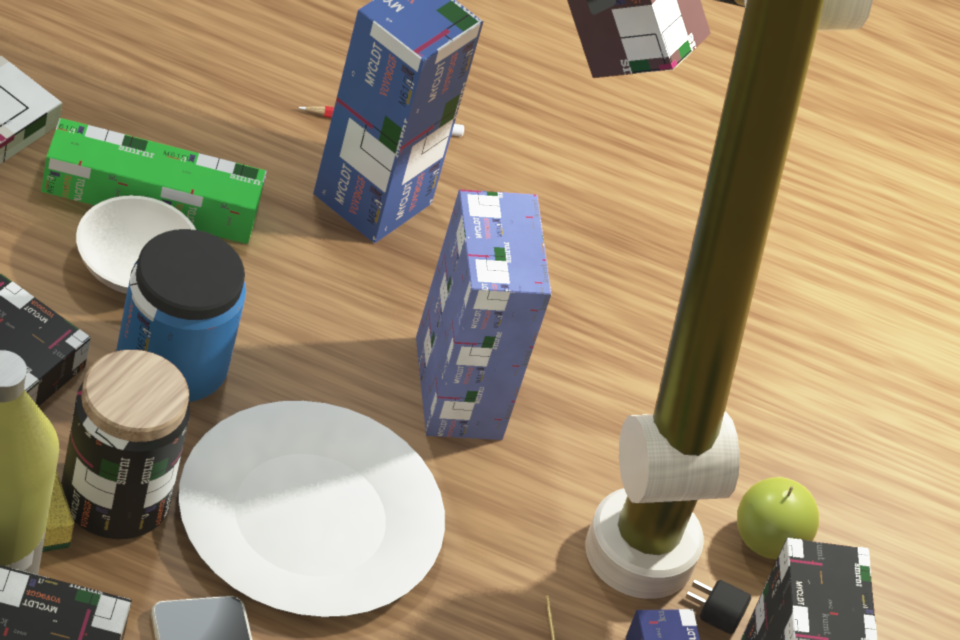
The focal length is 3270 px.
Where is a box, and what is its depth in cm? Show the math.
Pixel: (155, 175)
Edge pixels: (48, 154), (257, 207)
Span in pixels = √((257 − 48)² + (207 − 154)²) = 216 px
Actual span ≈ 17.0 cm
Depth = focal length × actual span / span in pixels = 3270 × 17.0 / 216 = 257.4 cm
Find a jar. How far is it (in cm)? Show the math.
Pixel: (186, 306)
Edge pixels: (125, 300), (238, 326)
Span in pixels = √((238 − 125)² + (326 − 300)²) = 116 px
Actual span ≈ 8.6 cm
Depth = focal length × actual span / span in pixels = 3270 × 8.6 / 116 = 242.4 cm
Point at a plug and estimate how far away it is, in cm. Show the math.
Pixel: (721, 605)
Edge pixels: (706, 622), (726, 582)
Span in pixels = √((726 − 706)² + (622 − 582)²) = 45 px
Actual span ≈ 3.4 cm
Depth = focal length × actual span / span in pixels = 3270 × 3.4 / 45 = 247.1 cm
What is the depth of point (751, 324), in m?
2.665
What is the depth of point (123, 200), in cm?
257.3
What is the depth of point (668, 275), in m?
2.682
